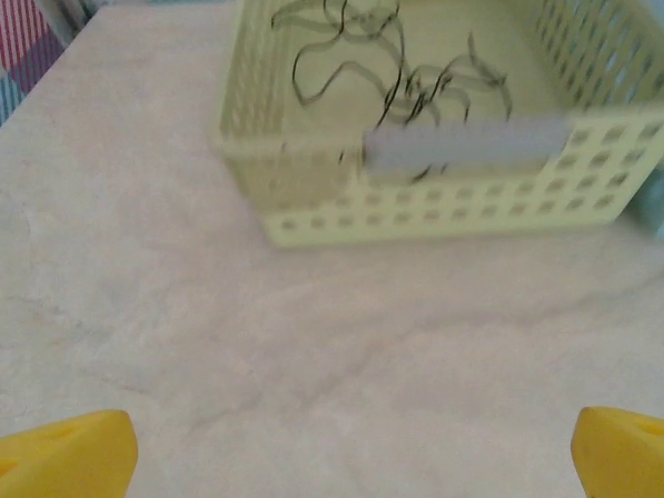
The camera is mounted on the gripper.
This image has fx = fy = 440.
the light green basket seen at (444, 206) approach-axis distance ahead of gripper ... 0.138 m
L/R of the light green basket seen at (444, 206) w.r.t. gripper ... Right
